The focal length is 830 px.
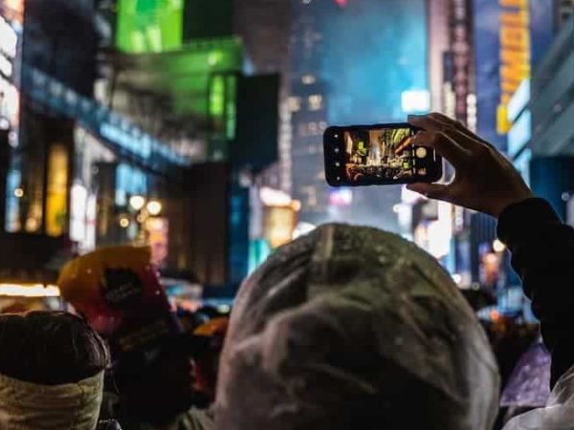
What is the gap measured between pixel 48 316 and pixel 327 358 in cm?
123

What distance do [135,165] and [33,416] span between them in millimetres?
37847

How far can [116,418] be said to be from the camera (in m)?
3.49

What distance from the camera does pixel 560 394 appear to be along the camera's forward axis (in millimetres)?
1598

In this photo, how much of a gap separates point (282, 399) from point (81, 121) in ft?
110

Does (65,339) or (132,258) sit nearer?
(65,339)

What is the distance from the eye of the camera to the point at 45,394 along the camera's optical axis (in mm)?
2034

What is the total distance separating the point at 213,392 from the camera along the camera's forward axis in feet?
16.8

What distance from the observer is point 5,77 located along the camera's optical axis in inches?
879

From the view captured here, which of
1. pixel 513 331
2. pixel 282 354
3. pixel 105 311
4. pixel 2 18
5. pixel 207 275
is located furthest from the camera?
pixel 207 275

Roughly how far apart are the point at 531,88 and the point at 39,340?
7842 centimetres

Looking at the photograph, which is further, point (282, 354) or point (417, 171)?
point (417, 171)

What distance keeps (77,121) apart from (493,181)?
95.1ft

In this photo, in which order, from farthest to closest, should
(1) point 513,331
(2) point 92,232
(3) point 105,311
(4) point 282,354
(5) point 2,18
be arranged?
(2) point 92,232 > (5) point 2,18 > (1) point 513,331 > (3) point 105,311 > (4) point 282,354

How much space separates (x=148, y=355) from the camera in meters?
3.68

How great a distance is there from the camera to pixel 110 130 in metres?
36.4

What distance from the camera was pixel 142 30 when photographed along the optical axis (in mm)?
48562

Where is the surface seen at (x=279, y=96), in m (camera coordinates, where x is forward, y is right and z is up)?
(50.27, -0.41, 7.16)

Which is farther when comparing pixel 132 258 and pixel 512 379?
pixel 512 379

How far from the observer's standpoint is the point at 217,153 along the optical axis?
1931 inches

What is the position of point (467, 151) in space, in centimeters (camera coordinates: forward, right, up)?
(188, 41, 15)

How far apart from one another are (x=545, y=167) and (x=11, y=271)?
52.8 meters

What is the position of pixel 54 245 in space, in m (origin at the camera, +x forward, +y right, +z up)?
(21.45, -5.83, -0.76)
